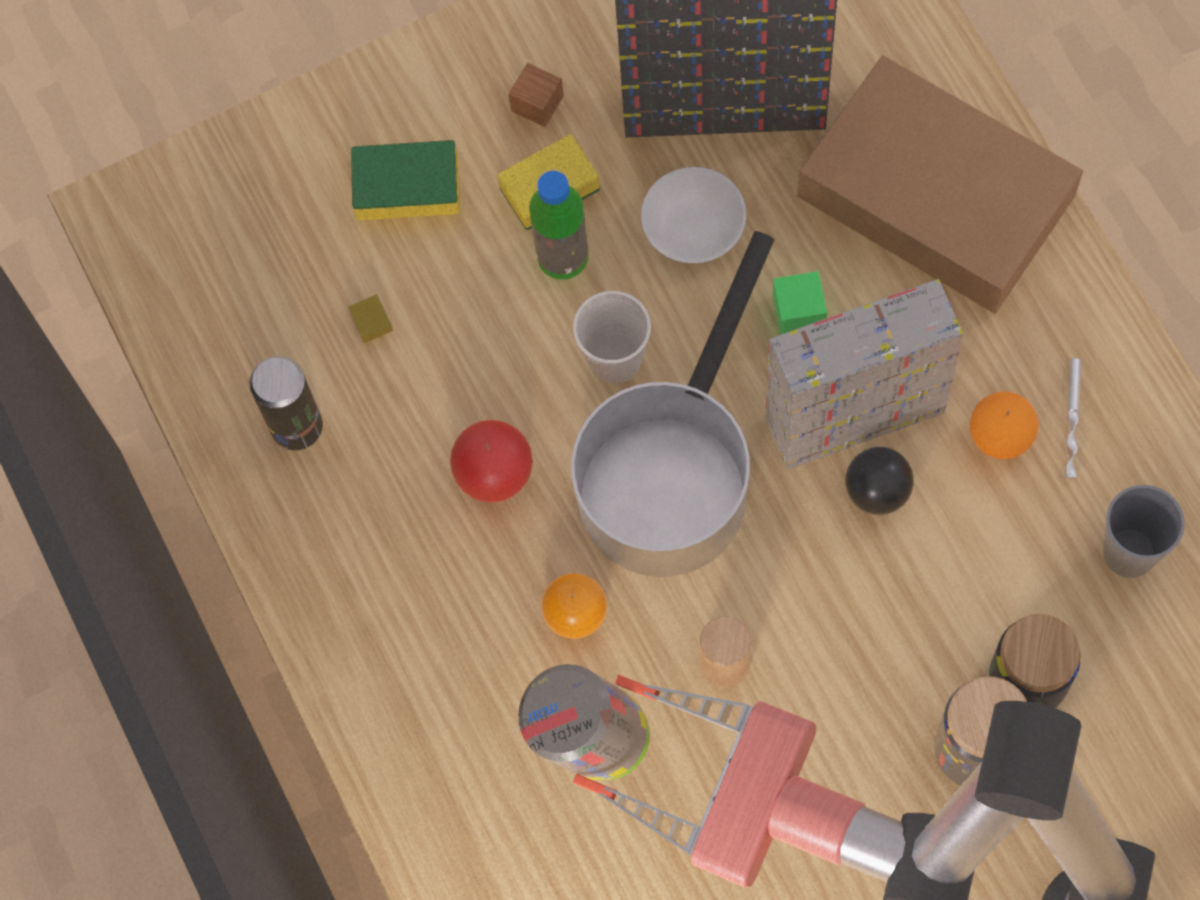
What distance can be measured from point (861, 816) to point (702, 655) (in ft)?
1.239

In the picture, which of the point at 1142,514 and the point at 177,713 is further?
the point at 1142,514

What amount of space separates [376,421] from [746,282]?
39.9cm

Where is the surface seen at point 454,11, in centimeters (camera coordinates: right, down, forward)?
(-15.4, -46.3, 278.6)

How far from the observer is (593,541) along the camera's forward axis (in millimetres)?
2580

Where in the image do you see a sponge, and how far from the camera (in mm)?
(546, 159), 2688 mm

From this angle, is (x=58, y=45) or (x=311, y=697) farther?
(x=58, y=45)

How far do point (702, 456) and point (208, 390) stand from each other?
0.502 m

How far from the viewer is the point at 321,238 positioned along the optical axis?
270.6 cm

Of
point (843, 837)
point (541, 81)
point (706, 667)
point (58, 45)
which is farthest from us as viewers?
point (58, 45)

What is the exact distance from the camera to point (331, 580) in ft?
8.481

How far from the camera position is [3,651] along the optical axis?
3.330 m

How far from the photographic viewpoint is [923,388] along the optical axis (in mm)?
2519

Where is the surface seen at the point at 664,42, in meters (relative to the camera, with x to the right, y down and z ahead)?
(0.062, -0.392, 2.534)

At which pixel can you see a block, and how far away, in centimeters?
(536, 94), 270.5 centimeters

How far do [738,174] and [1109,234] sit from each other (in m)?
0.910

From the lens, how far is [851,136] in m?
2.650

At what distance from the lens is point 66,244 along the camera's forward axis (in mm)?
3512

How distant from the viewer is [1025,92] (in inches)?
138.83
